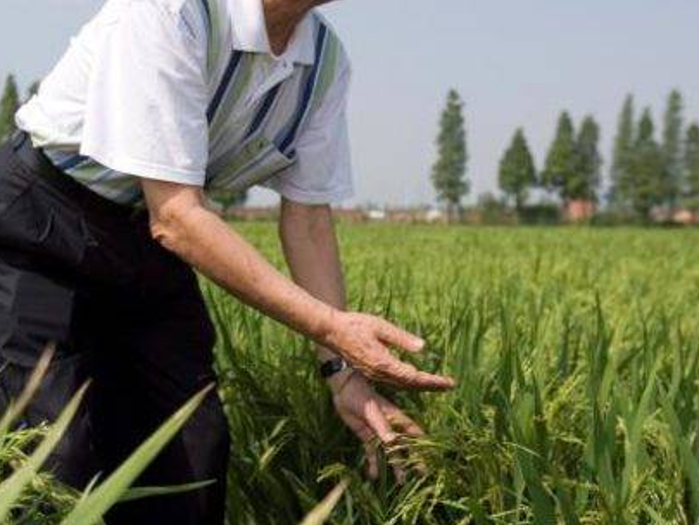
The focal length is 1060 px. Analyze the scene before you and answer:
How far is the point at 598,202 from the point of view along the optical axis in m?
79.4

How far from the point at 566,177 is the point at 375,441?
7733 centimetres

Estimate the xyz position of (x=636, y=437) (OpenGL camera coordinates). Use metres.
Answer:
(0.47, -0.29, -1.83)

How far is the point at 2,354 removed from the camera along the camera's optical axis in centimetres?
212

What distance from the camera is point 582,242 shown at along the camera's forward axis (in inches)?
653

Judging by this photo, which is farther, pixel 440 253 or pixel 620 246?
pixel 620 246

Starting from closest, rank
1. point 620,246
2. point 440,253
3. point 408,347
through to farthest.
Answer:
point 408,347
point 440,253
point 620,246

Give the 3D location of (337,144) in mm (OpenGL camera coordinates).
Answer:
(-29, 272, -2438)

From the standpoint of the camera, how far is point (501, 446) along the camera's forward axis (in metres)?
1.96

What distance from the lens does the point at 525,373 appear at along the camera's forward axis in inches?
97.6

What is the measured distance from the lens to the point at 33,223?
215 centimetres

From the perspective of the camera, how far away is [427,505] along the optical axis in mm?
2151

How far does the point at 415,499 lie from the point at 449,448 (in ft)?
0.37

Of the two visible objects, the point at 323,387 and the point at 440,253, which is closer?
the point at 323,387

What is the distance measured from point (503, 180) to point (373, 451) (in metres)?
77.0

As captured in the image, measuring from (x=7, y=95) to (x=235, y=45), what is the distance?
6262 centimetres

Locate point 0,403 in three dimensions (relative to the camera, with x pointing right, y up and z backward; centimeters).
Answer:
(-73, -29, -217)

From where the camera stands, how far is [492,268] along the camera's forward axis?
7151 mm

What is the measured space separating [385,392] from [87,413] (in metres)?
0.67

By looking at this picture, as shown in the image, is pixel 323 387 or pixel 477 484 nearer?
pixel 477 484

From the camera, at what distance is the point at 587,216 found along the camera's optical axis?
257 ft

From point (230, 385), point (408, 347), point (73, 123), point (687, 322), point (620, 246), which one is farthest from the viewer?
point (620, 246)

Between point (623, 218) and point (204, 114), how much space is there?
76054mm
